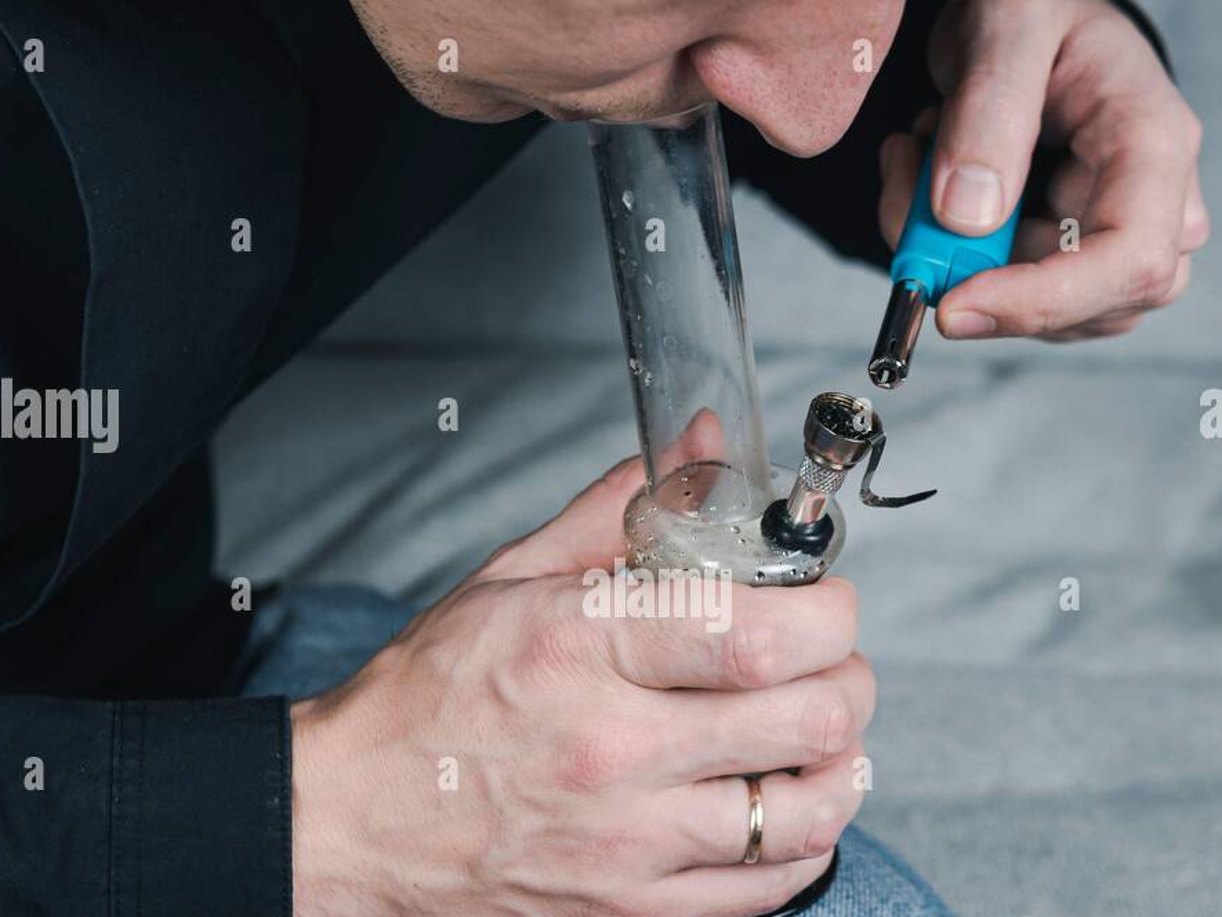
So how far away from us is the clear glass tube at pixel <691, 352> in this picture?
I'd estimate 81.4 cm.
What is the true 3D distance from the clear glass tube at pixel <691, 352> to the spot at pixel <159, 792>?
Estimated: 21.1 cm.
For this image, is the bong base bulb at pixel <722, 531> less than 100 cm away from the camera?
yes
